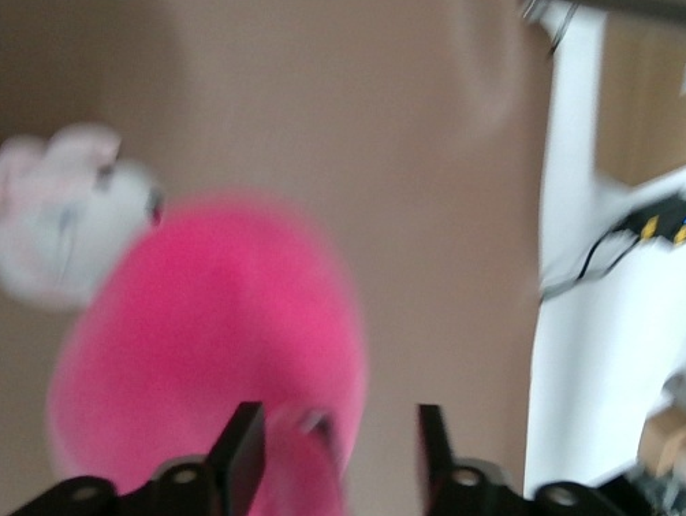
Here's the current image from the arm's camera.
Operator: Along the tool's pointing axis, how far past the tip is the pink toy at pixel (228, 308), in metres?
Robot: 0.033 metres.
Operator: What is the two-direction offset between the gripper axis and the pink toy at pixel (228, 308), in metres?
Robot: 0.043 metres to the left, 0.039 metres up.
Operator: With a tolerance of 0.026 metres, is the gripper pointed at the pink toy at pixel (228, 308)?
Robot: Nope.
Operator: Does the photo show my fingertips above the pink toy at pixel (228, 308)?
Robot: Nope.
